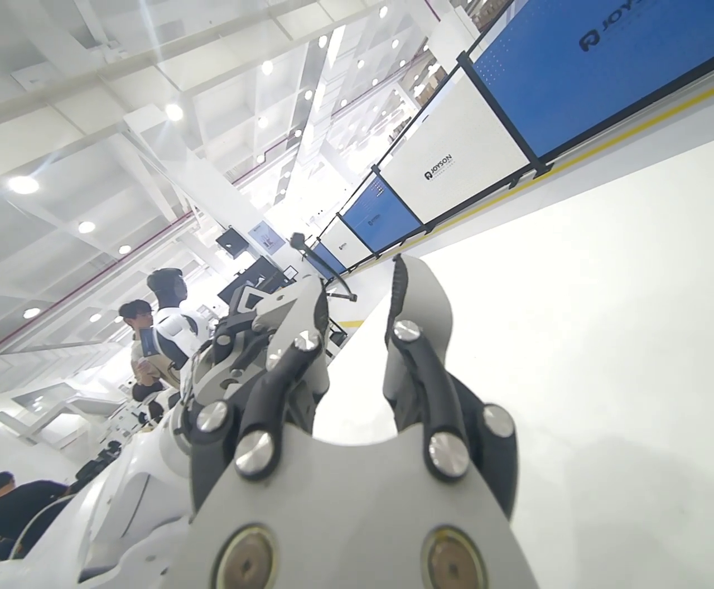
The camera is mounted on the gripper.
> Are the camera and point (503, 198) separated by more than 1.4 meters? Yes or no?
Yes
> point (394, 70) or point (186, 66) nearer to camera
Point (186, 66)
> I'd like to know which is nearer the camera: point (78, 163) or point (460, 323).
Point (460, 323)
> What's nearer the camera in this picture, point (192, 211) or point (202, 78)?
Point (202, 78)
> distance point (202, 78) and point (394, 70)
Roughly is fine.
Roughly 5.0 meters
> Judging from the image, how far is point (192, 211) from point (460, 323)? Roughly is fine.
Roughly 8.5 meters
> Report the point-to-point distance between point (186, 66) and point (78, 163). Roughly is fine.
Roughly 2.8 meters
